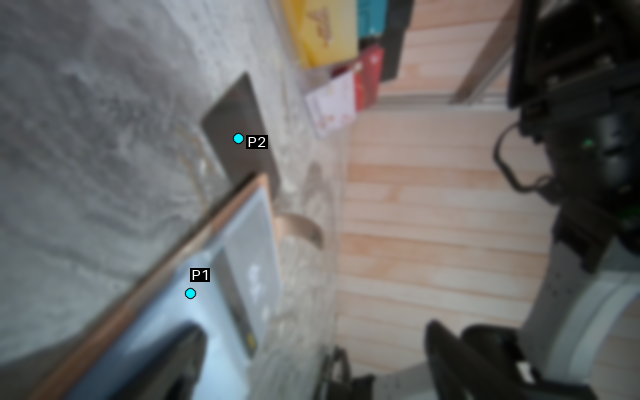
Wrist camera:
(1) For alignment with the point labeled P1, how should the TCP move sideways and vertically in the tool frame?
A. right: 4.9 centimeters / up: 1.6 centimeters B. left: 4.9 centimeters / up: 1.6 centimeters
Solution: B. left: 4.9 centimeters / up: 1.6 centimeters
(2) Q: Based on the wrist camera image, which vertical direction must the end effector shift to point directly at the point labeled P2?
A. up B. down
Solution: A. up
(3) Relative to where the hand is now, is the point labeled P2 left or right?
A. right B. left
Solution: B. left
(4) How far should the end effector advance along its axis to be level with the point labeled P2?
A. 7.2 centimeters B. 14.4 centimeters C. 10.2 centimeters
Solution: A. 7.2 centimeters
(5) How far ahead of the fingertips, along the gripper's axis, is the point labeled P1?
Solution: 0.7 centimeters
